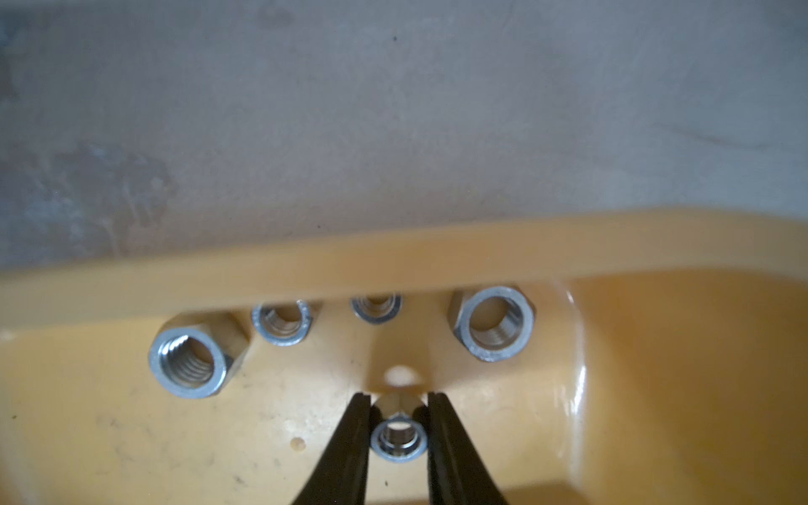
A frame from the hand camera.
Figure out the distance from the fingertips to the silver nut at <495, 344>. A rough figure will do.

Right now, the silver nut at <495, 344> is 38 millimetres from the gripper tips.

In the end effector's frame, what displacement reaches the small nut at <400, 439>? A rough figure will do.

Expressed in the hand's own frame, the displacement to the small nut at <400, 439> is 0 millimetres left, 3 millimetres down and 6 millimetres back.

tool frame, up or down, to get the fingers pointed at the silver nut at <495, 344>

For pointing at the silver nut at <495, 344>, the required vertical shift in the gripper's frame is up.

